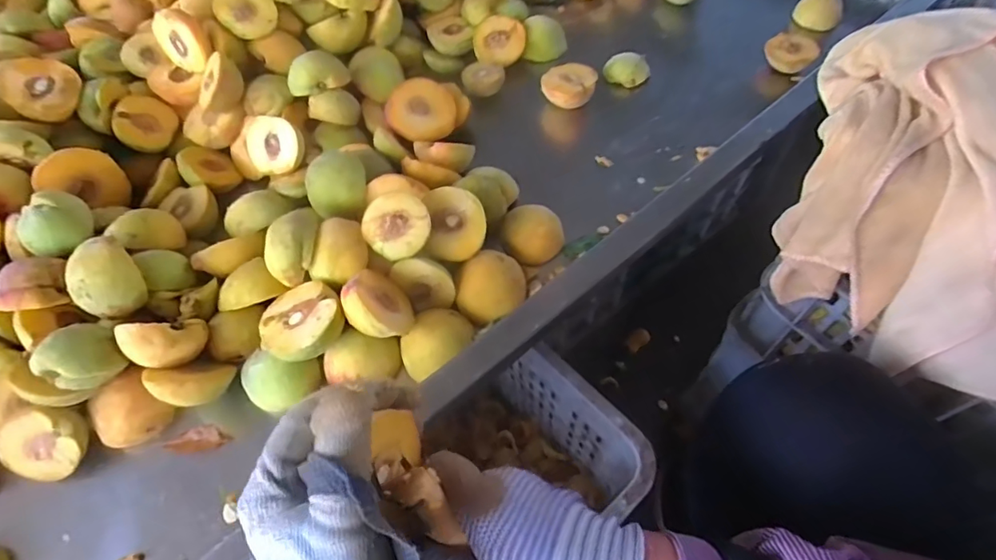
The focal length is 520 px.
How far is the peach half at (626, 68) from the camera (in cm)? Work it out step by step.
Edges: (602, 70), (650, 70)
True size ≈ 5.6 cm
Size in the image = 650 − 602 = 48 px
Depth = focal length × true size / size in the image = 520 × 5.6 / 48 = 60.7 cm
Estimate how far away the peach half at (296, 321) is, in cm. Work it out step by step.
Edges: (259, 322), (345, 321)
True size ≈ 6.8 cm
Size in the image = √((345 − 259)² + (322 − 321)²) = 86 px
Depth = focal length × true size / size in the image = 520 × 6.8 / 86 = 41.1 cm
